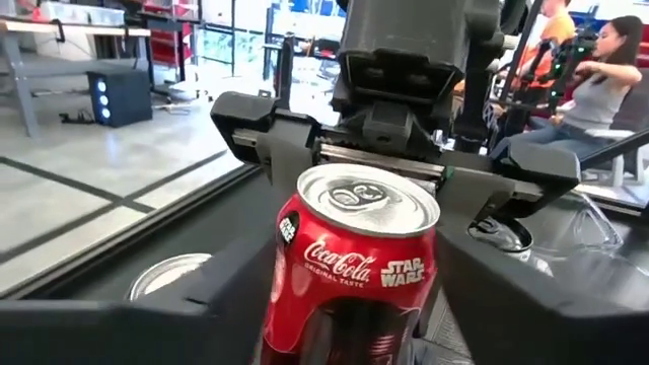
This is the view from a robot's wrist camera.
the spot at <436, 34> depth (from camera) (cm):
13.0
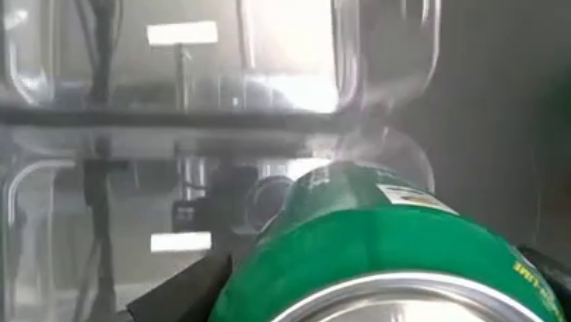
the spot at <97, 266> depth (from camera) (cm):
30.5
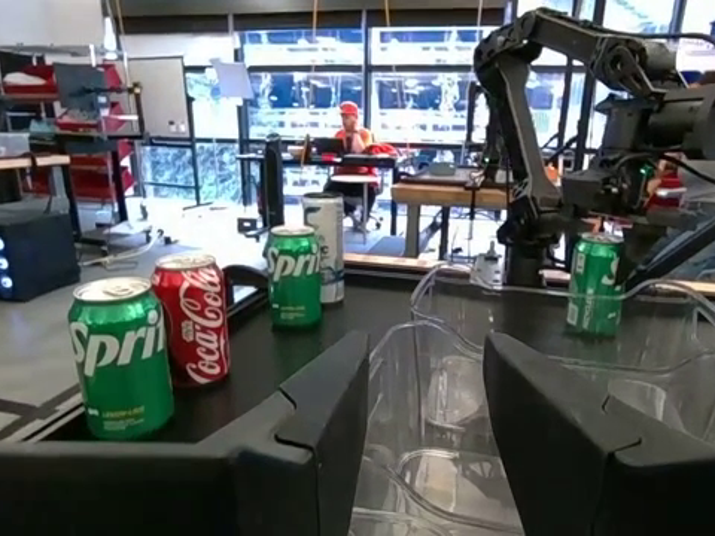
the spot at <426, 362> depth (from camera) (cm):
41.4
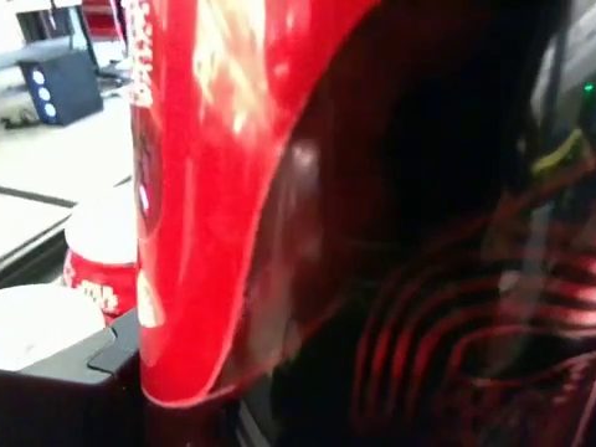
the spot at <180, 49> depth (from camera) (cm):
4.6
